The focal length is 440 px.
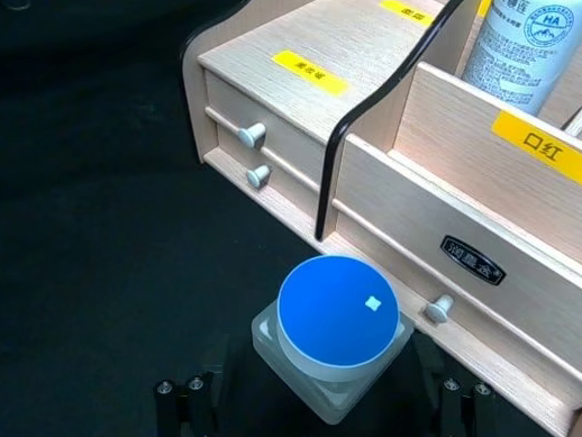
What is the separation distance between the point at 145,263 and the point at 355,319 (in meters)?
0.139

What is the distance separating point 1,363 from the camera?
0.229m

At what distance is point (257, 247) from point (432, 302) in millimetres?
107

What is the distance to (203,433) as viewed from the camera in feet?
0.400

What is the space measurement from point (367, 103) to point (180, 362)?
0.162 metres

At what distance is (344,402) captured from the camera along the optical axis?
192 millimetres

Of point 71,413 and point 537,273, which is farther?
point 71,413

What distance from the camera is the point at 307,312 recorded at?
0.192 m

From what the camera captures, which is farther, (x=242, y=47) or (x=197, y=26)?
(x=197, y=26)

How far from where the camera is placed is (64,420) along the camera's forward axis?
0.700 ft

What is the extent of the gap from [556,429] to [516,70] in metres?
0.173

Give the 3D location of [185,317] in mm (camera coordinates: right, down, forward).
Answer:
(-58, 54, 246)

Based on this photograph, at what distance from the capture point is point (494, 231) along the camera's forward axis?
0.177 metres

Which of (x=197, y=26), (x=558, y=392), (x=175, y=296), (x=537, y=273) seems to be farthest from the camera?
(x=197, y=26)

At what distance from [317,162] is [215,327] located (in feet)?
0.346

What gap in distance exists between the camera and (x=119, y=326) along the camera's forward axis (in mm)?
242

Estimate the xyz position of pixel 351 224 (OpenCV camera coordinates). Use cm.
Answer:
(3.5, 0.3, 25.6)

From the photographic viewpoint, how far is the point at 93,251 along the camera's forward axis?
27.0 centimetres

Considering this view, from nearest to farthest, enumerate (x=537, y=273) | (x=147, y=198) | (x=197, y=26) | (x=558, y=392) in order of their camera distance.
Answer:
(x=537, y=273), (x=558, y=392), (x=147, y=198), (x=197, y=26)

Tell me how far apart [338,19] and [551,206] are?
0.578 feet

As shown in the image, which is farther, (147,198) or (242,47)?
(147,198)

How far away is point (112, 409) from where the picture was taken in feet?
0.711

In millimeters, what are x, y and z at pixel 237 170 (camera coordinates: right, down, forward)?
(-37, -34, 307)
